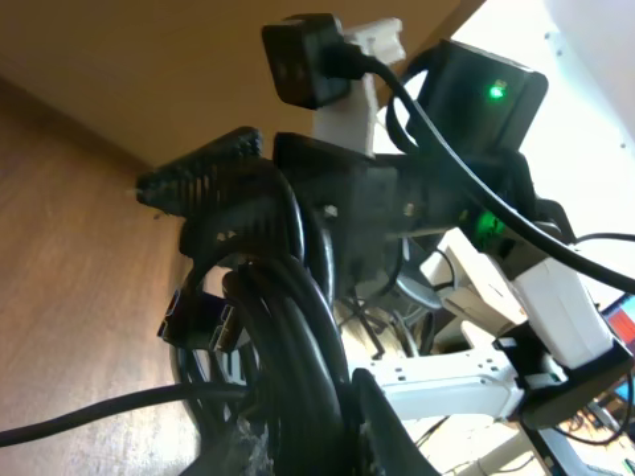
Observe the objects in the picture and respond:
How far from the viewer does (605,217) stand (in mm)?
3113

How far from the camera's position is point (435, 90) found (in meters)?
0.256

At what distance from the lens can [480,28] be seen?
2.314 m

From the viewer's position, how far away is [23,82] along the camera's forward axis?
72.3 cm

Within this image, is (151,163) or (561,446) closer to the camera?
(151,163)

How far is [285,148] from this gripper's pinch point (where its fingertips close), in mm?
177

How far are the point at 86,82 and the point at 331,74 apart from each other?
0.690 meters

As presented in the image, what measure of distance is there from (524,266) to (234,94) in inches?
24.74

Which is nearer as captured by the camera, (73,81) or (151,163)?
(73,81)

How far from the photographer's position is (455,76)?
24.9 cm

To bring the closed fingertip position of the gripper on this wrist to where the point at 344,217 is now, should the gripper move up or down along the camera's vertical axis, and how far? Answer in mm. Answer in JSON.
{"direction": "up", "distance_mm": 44}

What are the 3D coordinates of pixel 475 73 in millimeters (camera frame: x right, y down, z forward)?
(91, -95, 245)

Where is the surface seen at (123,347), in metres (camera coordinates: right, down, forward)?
(-0.224, 0.126, 0.498)

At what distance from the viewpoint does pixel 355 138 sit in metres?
0.231

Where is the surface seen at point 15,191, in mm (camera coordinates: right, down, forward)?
(-387, -60, 551)

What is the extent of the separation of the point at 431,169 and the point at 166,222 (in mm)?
574

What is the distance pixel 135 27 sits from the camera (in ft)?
2.315

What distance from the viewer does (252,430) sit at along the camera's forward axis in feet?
0.215

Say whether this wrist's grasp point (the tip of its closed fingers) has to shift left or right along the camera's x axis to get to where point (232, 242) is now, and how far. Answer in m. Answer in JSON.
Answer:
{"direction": "left", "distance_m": 0.036}

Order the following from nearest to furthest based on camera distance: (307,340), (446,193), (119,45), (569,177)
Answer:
(307,340)
(446,193)
(119,45)
(569,177)

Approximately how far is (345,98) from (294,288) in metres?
0.160

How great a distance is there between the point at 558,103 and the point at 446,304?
1.465 m

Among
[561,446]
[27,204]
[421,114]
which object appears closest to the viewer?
[421,114]

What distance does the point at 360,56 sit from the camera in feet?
0.688

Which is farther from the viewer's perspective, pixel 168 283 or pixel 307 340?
pixel 168 283

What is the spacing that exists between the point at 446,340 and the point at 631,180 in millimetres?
1726

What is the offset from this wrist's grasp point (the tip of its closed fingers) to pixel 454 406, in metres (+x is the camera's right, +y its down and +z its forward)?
(0.138, 0.137, 0.335)
